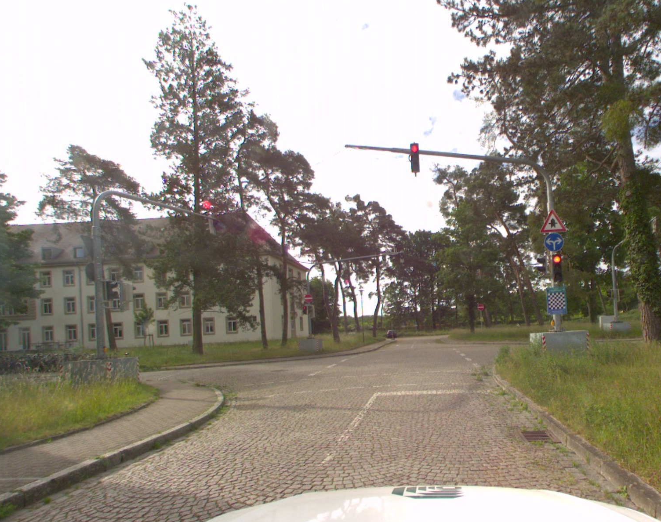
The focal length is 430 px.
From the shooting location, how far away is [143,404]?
10.9 m

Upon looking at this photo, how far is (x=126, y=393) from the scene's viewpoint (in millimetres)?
11951

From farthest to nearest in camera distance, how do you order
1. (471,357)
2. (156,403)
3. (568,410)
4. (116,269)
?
(116,269)
(471,357)
(156,403)
(568,410)

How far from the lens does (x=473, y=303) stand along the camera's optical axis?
41.4m

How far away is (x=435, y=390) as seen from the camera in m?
9.56

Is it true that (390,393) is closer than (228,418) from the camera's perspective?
No

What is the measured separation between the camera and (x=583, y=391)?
655cm

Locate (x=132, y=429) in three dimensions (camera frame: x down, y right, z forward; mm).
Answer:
(2906, -3330, 7943)

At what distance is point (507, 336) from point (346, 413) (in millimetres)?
29495

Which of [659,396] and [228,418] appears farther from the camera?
[228,418]

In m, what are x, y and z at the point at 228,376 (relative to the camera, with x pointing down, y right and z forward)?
(4.81, -4.08, 18.59)

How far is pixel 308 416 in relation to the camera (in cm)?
772

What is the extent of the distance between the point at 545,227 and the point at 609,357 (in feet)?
15.3

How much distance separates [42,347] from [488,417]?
223 ft

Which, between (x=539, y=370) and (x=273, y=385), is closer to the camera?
(x=539, y=370)

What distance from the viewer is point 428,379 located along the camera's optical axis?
11.7 m

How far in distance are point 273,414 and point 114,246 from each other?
158 feet

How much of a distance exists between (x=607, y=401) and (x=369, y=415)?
12.9 ft

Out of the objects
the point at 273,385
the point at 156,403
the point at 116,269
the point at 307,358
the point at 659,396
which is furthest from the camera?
the point at 116,269

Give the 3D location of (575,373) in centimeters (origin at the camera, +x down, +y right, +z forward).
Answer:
(222, 501, 773)

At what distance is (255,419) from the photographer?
818 cm

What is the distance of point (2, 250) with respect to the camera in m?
30.5

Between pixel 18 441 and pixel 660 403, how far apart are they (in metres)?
9.10
